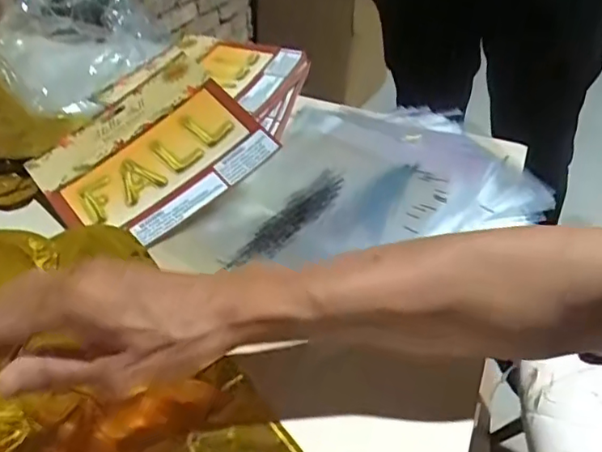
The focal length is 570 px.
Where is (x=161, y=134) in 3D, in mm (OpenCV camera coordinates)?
(-135, -89, 549)

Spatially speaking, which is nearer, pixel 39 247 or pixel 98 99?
pixel 39 247

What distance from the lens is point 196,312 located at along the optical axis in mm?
307

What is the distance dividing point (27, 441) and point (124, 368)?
106 mm

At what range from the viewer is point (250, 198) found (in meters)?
0.56

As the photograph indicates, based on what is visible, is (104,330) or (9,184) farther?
(9,184)

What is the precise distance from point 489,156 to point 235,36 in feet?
6.28

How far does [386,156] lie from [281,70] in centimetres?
16.1

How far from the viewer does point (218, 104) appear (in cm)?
55.3

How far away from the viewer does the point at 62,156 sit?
0.55 m

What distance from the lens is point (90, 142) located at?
0.55 m

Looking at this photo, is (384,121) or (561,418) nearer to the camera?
(384,121)

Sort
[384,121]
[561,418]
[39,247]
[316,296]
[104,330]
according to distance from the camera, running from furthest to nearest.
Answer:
[561,418]
[384,121]
[39,247]
[316,296]
[104,330]

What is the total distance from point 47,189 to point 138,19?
10.37 inches

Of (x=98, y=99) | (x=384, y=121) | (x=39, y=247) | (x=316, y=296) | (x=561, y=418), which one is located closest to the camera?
(x=316, y=296)

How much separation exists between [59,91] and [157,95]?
0.714 feet

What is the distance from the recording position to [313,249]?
1.661 feet

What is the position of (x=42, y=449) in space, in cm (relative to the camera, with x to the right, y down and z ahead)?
(-15.5, 13.4, 34.2)

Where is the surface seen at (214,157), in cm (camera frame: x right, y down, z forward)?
(-8.0, -6.4, 53.0)

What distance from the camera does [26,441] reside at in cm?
34.7

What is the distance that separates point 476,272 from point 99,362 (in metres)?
0.21

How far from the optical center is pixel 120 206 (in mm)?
512

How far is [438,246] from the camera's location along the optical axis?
348 millimetres
